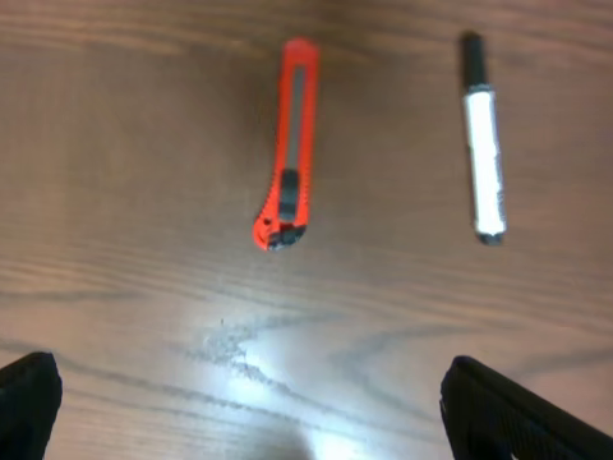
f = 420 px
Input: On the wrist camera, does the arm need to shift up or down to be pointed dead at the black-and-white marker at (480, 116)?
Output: Up.
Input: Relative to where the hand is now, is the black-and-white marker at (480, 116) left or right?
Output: Right.
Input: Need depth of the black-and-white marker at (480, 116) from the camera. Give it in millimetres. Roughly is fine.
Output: 275 mm.
